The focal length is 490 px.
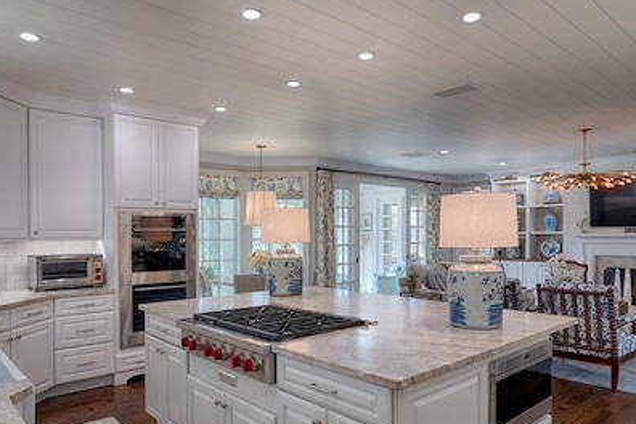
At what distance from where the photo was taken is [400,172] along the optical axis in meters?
8.81

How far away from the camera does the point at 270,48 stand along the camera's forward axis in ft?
10.7

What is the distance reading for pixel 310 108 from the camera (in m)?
4.65

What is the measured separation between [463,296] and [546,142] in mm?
4748

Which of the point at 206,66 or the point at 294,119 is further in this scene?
the point at 294,119

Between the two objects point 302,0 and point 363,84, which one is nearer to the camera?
point 302,0

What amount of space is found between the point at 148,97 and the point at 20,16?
1.59 meters

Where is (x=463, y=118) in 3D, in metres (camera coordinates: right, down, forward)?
(1.46, -0.92, 5.02)

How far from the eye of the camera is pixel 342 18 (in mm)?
2814

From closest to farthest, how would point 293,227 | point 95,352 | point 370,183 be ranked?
point 293,227
point 95,352
point 370,183

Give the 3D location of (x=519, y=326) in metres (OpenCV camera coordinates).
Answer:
(0.98, 0.56, 2.33)

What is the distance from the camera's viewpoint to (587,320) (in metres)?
4.22

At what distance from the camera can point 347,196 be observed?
8.08 m

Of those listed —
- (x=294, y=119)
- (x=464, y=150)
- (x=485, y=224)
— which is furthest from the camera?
(x=464, y=150)

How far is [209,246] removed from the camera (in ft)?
22.7

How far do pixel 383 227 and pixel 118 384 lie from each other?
590 cm

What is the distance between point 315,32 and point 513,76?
165 centimetres

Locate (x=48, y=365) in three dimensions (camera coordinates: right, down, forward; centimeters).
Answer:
(-219, 126, 395)

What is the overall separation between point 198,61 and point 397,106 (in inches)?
74.5

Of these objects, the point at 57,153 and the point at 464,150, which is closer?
the point at 57,153

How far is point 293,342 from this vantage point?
211 centimetres

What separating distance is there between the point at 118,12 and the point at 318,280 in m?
5.07

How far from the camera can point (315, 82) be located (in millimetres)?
3920
